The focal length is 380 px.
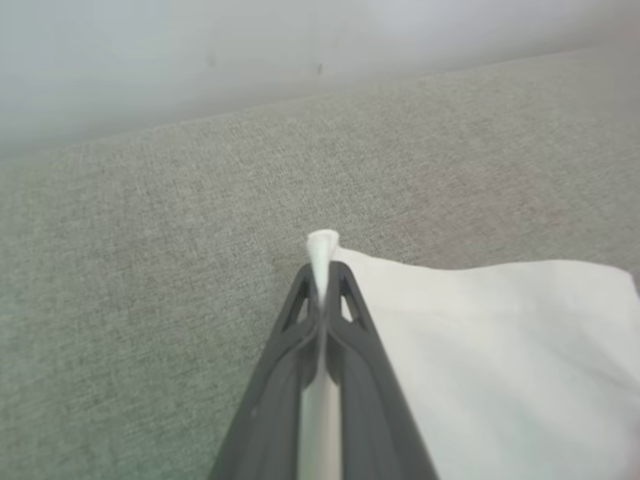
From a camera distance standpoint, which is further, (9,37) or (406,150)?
(9,37)

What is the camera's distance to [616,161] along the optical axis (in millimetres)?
196

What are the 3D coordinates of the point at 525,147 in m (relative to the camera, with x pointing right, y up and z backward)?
(0.103, 0.046, -0.187)

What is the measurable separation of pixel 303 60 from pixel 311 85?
0.081ft

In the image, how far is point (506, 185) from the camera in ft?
0.549

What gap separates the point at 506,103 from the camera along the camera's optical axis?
0.207 meters

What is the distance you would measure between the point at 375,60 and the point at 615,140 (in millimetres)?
202

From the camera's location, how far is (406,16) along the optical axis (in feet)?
1.032

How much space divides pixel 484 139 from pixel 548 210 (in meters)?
0.046

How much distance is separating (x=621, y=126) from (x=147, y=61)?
0.302 meters

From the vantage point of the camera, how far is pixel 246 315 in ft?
0.371

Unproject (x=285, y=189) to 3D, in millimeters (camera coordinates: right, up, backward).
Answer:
(-13, 20, -147)

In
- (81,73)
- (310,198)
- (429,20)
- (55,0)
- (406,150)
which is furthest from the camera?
(429,20)

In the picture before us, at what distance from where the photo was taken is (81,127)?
0.878ft

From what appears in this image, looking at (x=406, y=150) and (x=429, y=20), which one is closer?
(x=406, y=150)

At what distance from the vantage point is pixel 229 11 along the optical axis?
251mm

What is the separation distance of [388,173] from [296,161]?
3.9 centimetres

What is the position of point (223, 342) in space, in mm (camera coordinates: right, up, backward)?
(-28, -30, -108)

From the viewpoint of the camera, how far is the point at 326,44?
0.302 metres

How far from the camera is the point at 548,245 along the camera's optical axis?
150 millimetres

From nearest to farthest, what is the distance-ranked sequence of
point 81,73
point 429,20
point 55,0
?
1. point 55,0
2. point 81,73
3. point 429,20

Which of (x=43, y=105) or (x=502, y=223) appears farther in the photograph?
(x=43, y=105)

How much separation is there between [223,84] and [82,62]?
94 millimetres
